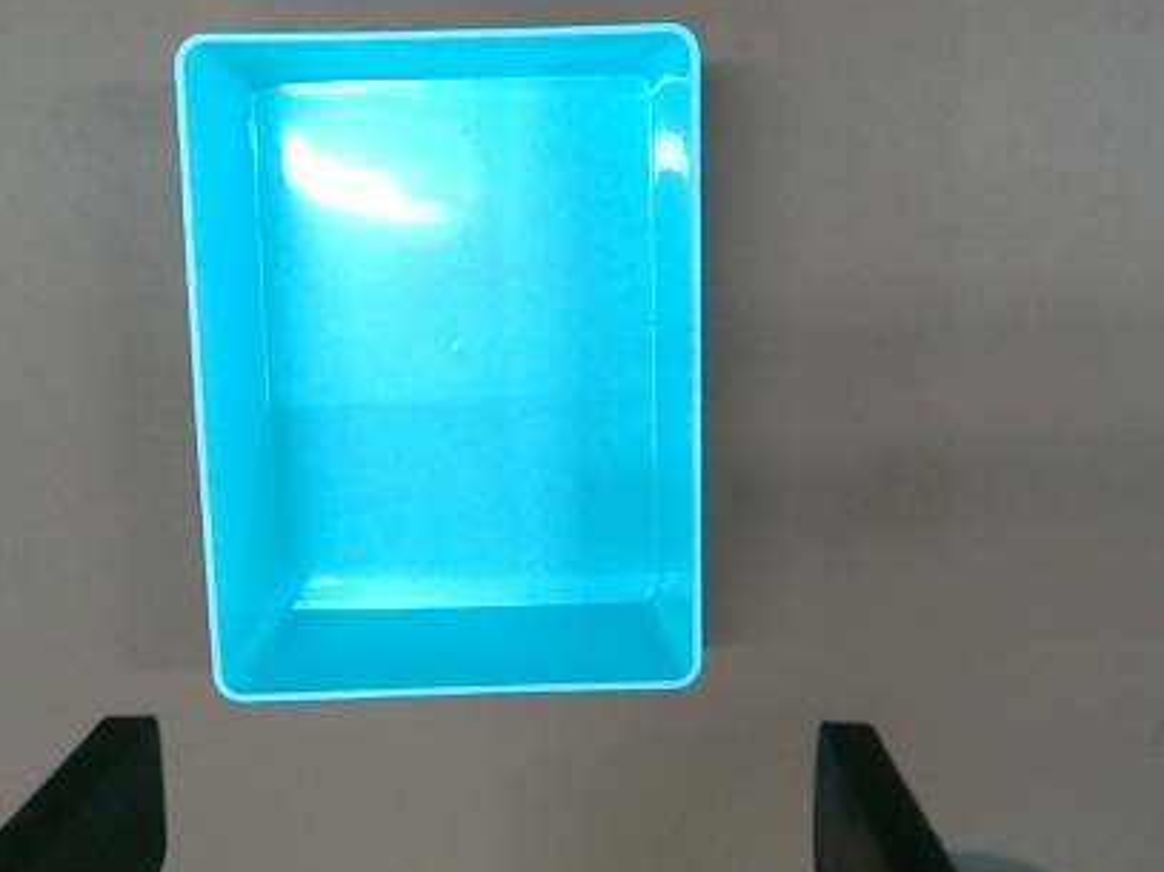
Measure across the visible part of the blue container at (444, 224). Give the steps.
Real size ~ 32.5 cm
Edges: (438, 33), (452, 693)
Apparent size = sqrt((452 - 438)**2 + (693 - 33)**2) = 660 px
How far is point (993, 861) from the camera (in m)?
0.678
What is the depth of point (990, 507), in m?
0.648
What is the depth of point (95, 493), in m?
0.630
